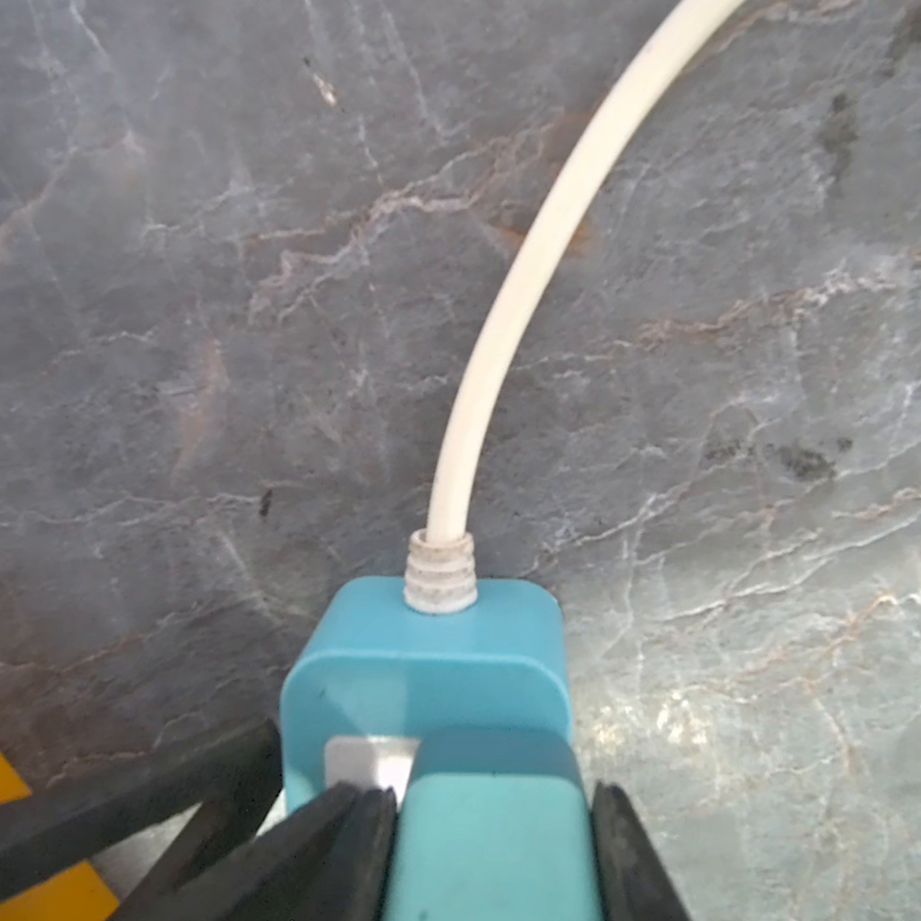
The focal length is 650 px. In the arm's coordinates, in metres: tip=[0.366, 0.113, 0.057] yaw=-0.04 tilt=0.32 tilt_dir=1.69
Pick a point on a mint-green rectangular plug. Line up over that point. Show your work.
Mint-green rectangular plug: at (493, 898)
Going straight down, the gripper lands at: (478, 827)
Gap right in the image ≈ 0.003 m
Gap up in the image ≈ 0.006 m, after correcting for the viewing angle (in raw pixels, the point is below the landing spot)
Image right, in the arm's axes = (cos(yaw), sin(yaw)) = (cos(-0.04), sin(-0.04)) = (0.999, -0.040)
Image up, in the arm's axes = (-sin(yaw), cos(yaw)) = (0.040, 0.999)
Move = gap right × image right + gap up × image up = 0.003 × (0.999, -0.040) + 0.006 × (0.040, 0.999) = (0.003, 0.006) m
New position = tip + move = (0.366, 0.113) + (0.003, 0.006) = (0.369, 0.119) m
Distance to move = √(0.003² + 0.006²) = 0.007 m
Already lined up (within 0.02 m)? 0.007 < 0.02, so yes
